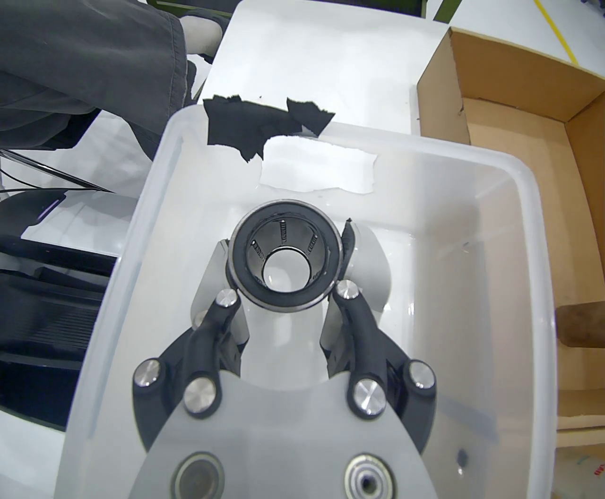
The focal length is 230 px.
Which sits closer to the camera, the spot at (272,336) or the spot at (284,75), in this frame?

spot at (272,336)

How far back from the lens is the spot at (148,45)? Use cm. A rough figure will do. Just the number.

30

How far is the spot at (507,167) from me, looking through this camera? Use cm. A rough figure will do. Just the number.

11

Of the spot at (130,14) and the spot at (491,268), is the latter farther from the camera? Yes or no?

no

How far would I have to move to get from the spot at (130,14) to the spot at (347,63) in a straight line? Use cm. A rough figure will do. Just the number.

30

How far is it from the spot at (284,75) over to the spot at (272,336)? Use cm. A rough figure will do. Just the number.

28

Estimate the camera's range to the spot at (347,63). Use cm. A rough figure will do. Just the number.

27

